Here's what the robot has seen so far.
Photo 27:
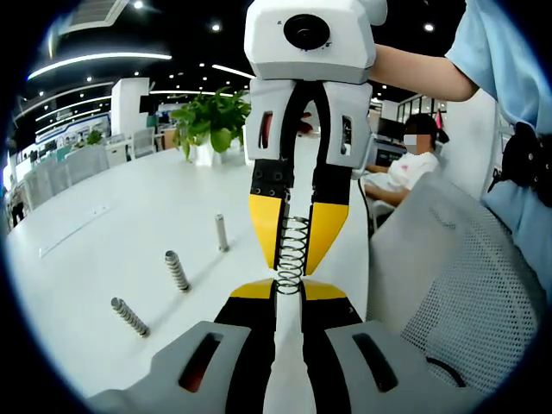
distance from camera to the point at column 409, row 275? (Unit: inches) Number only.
6.8
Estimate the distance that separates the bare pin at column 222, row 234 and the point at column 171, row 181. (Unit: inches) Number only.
15.1
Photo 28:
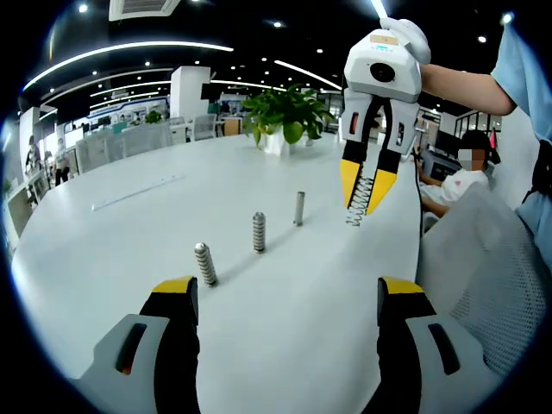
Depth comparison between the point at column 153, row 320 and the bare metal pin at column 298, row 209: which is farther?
bare metal pin at column 298, row 209
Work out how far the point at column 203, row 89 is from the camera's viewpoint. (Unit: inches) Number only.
116.1
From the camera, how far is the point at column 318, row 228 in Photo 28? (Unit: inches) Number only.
11.8
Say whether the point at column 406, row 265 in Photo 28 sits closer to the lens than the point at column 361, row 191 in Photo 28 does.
no
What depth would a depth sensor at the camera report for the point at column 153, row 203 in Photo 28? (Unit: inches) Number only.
12.9
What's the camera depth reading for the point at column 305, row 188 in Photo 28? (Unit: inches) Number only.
17.6
